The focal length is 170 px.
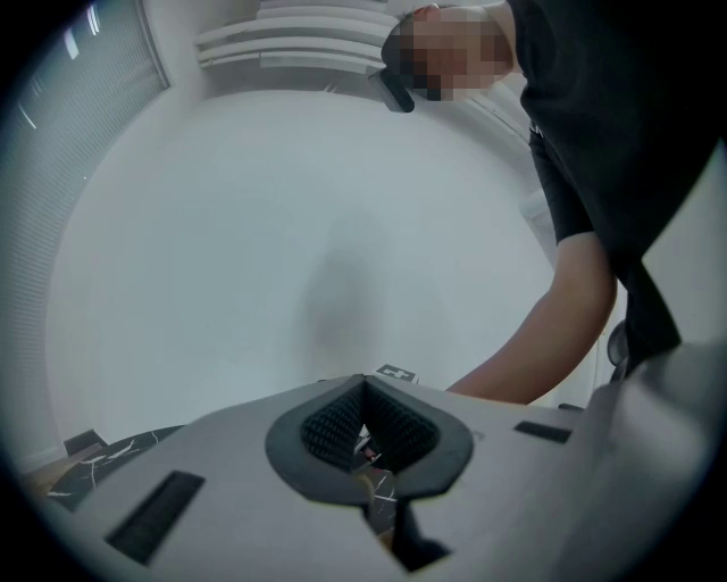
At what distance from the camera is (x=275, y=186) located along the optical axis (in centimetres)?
60.9

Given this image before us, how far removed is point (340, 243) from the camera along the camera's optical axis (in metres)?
0.621

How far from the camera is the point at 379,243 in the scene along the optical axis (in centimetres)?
65.6

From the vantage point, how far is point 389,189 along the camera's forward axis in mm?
723

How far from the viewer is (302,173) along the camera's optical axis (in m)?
0.647

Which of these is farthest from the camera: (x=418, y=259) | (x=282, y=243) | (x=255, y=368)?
(x=418, y=259)

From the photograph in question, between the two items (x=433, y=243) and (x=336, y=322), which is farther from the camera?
(x=433, y=243)

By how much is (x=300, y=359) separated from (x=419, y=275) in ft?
1.770

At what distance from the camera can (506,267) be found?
0.813 metres

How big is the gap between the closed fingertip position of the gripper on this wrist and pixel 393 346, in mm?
512

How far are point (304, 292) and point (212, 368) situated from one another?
427 mm

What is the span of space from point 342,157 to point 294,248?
1.757 ft

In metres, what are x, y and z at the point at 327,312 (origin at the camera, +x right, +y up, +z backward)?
(-0.120, -0.070, -0.566)

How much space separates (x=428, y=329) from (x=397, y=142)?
1048 mm

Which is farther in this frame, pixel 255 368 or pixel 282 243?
pixel 282 243

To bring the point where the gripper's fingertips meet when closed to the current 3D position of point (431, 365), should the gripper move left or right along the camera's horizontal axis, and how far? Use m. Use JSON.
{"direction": "right", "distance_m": 0.254}

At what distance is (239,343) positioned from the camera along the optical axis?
0.483m

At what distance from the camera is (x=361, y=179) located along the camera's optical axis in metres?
0.703

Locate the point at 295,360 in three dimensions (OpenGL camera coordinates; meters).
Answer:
(-0.220, -0.227, -0.515)

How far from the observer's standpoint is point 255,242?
1.815 ft

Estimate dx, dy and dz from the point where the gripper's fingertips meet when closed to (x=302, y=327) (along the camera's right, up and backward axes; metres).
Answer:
(-0.208, -0.068, -0.430)

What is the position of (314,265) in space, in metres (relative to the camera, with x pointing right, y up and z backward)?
(-0.173, 0.091, -0.585)

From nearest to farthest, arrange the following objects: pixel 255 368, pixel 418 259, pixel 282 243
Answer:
pixel 255 368 → pixel 282 243 → pixel 418 259

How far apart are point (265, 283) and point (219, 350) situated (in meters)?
0.283

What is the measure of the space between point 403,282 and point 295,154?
789 mm

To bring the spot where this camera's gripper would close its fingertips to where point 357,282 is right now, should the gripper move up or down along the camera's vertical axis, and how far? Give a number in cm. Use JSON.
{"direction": "up", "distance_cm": 8.5}

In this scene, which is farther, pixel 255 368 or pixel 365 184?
pixel 365 184
